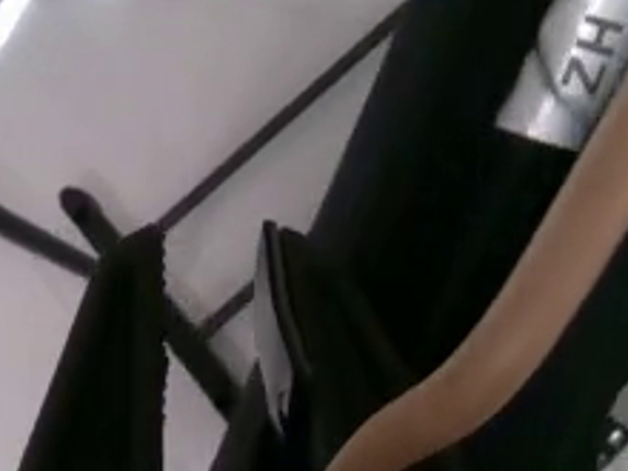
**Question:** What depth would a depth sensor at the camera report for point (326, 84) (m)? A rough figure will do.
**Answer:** about 1.2 m

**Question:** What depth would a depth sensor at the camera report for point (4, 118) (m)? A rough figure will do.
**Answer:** about 1.3 m

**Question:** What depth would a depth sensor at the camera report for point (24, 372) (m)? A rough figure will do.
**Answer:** about 1.2 m

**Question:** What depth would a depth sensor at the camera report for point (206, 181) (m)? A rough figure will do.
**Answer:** about 1.2 m

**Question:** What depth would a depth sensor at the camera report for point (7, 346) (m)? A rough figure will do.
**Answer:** about 1.2 m

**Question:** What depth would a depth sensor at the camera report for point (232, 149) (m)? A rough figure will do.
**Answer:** about 1.2 m

